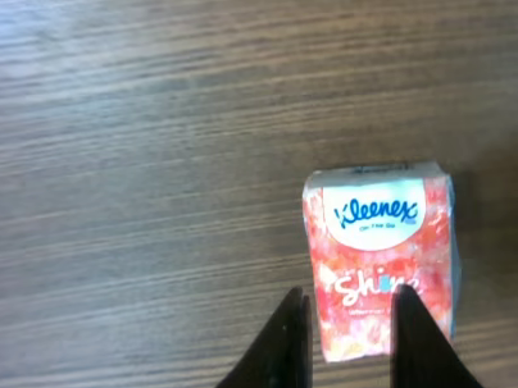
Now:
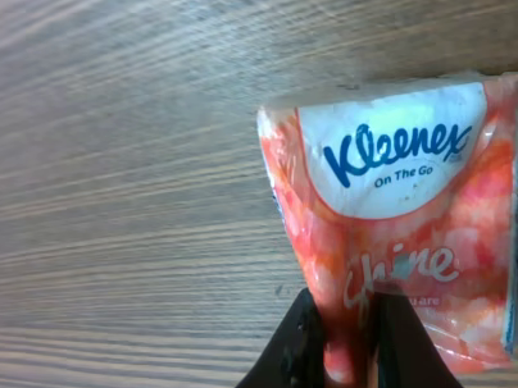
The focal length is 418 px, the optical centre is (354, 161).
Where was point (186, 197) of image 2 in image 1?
[281, 229]
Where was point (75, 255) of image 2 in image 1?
[132, 286]
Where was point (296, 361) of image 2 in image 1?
on the gripper
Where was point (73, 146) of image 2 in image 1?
[164, 184]
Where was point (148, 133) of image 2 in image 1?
[255, 176]
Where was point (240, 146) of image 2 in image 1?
hidden
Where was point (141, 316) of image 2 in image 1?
[201, 338]
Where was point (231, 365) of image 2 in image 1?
hidden
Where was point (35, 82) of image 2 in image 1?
[133, 124]
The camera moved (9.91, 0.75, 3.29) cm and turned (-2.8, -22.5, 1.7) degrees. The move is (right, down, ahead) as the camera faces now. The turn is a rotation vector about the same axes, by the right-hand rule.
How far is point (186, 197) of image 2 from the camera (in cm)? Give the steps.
Match in image 1: (281, 229)
Lens distortion: small
Corrected for the turn = (281, 229) rotated by (2.8, 22.5, -1.7) degrees = (449, 208)
Shift in x = 449 - 186 = 263 px
Pixels from centre = 449 - 354 = 95 px
Depth = (focal length · move right - pixels from centre · move ahead) / shift = (418 · 9.91 - 95 · 3.29) / 263 = (4142.38 - 312.55) / 263 = 3829.83 / 263 = 14.6 cm
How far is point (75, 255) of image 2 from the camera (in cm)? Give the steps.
Match in image 1: (132, 286)
Lens distortion: small
Corrected for the turn = (132, 286) rotated by (2.8, 22.5, -1.7) degrees = (318, 255)
Shift in x = 318 - 75 = 243 px
Pixels from centre = 318 - 354 = -36 px
Depth = (focal length · move right - pixels from centre · move ahead) / shift = (418 · 9.91 - (-36) · 3.29) / 243 = (4142.38 - (-118.44)) / 243 = 4260.82 / 243 = 17.5 cm
